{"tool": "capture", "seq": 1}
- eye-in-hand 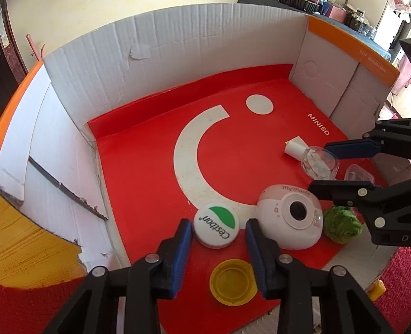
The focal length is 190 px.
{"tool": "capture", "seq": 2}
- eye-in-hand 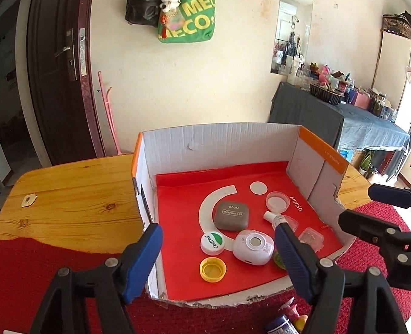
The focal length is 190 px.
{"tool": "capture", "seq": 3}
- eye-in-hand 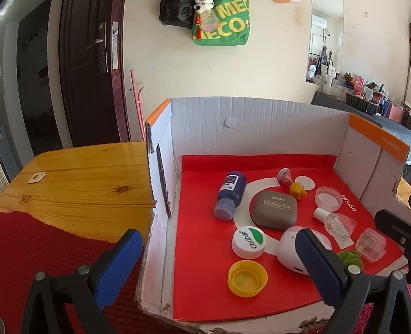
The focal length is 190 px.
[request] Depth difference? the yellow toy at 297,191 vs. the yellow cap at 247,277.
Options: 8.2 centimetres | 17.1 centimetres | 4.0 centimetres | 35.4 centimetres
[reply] 8.2 centimetres
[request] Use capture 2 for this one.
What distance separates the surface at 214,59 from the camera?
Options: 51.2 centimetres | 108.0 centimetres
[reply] 108.0 centimetres
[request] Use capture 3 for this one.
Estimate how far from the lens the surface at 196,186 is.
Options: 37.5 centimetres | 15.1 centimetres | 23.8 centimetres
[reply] 23.8 centimetres
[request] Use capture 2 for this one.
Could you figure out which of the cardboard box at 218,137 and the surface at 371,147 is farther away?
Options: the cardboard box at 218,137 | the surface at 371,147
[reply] the surface at 371,147
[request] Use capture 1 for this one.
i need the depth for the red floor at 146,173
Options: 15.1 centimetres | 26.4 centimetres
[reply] 15.1 centimetres
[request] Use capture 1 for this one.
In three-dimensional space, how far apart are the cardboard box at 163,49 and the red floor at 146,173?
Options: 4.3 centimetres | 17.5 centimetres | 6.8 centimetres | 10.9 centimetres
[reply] 10.9 centimetres
